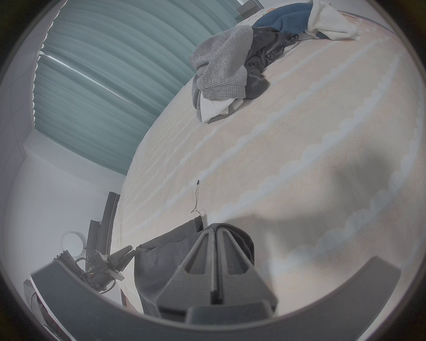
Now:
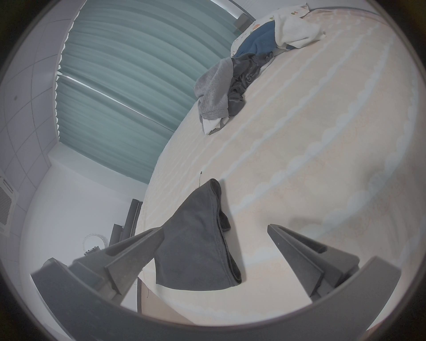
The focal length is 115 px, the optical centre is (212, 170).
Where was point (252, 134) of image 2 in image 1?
[299, 132]
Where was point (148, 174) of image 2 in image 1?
[126, 165]
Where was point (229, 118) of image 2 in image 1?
[245, 101]
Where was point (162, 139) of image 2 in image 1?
[143, 126]
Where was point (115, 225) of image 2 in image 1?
[92, 221]
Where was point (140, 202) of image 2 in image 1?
[117, 197]
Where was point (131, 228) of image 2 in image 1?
[109, 225]
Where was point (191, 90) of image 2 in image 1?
[180, 74]
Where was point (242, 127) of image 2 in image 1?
[273, 118]
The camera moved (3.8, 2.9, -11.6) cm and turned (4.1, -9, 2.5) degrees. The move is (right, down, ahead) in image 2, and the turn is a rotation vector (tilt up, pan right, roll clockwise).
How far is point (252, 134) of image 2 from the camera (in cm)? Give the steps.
In image 1: (299, 132)
Lens distortion: too large to triangulate
Estimated depth: about 21.2 cm
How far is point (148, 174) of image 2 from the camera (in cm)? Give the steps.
In image 1: (126, 165)
Lens distortion: too large to triangulate
Estimated depth: about 231.7 cm
